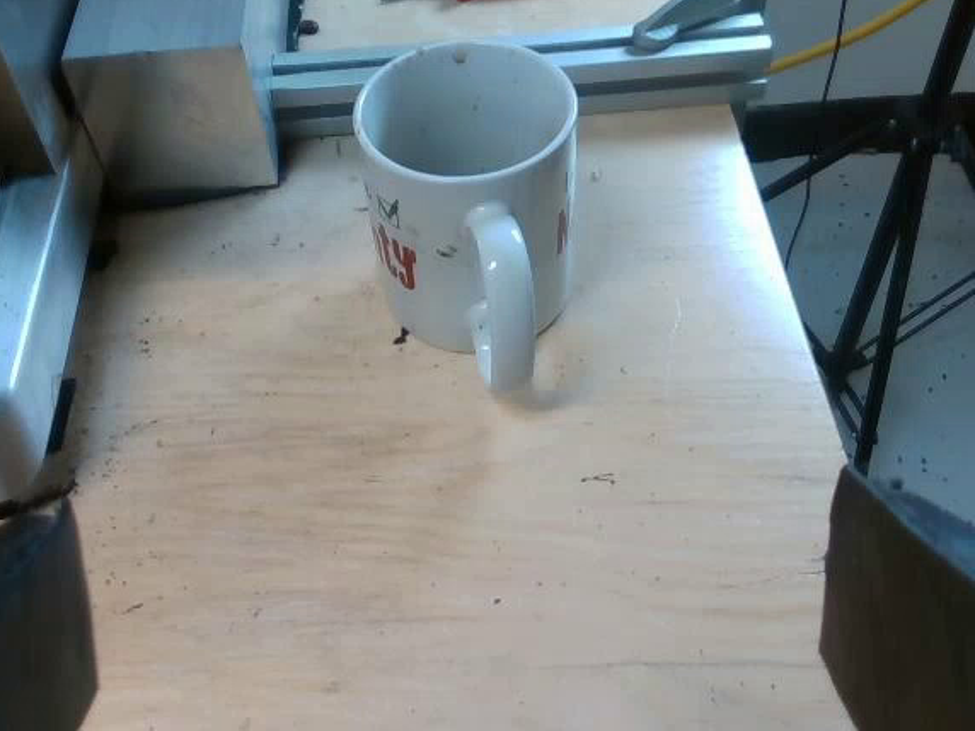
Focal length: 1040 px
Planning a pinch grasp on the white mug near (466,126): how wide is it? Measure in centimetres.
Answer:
7.7
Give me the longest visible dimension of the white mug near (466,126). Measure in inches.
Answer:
4.8
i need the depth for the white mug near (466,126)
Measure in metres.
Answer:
0.437
